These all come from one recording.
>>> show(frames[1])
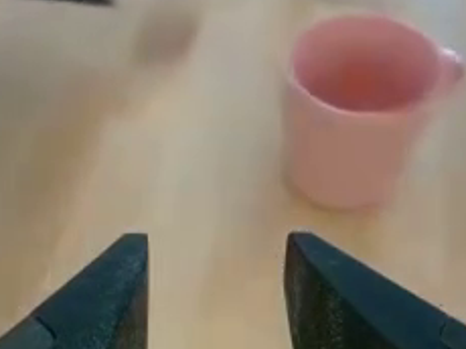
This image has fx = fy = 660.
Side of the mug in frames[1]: right.
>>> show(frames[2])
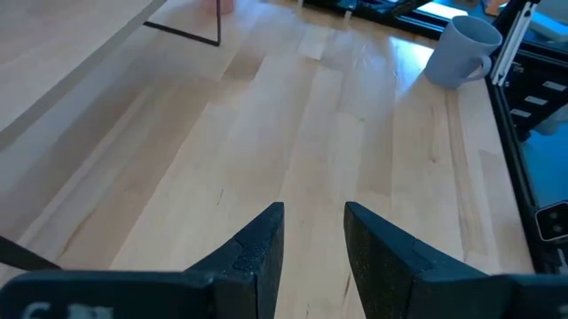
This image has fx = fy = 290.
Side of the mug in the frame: right.
